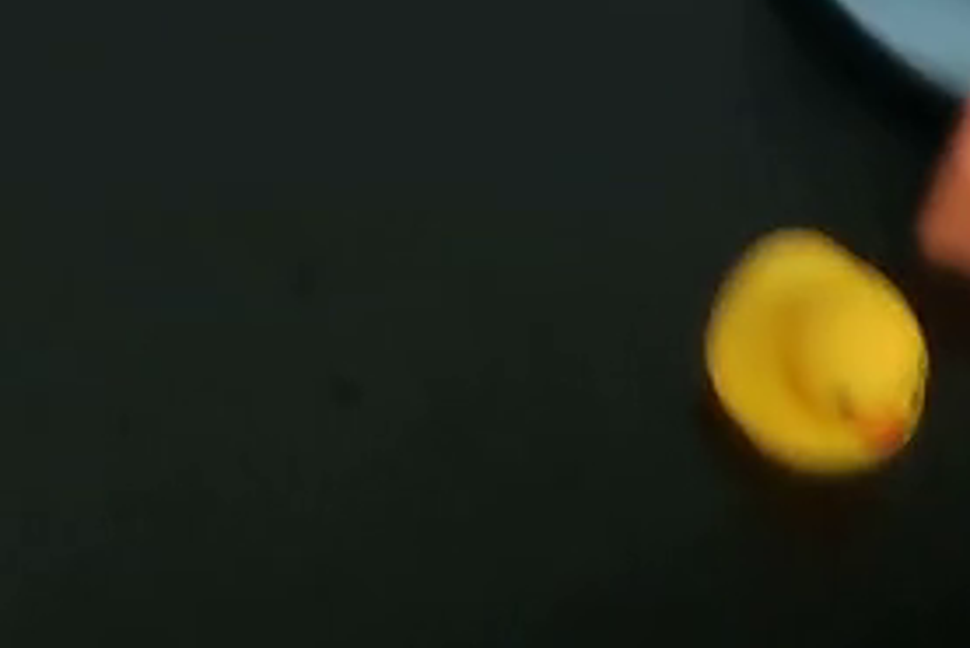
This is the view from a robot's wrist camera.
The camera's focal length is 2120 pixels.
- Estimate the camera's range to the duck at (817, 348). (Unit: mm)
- 470 mm.
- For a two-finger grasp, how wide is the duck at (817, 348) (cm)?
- 5.7 cm.
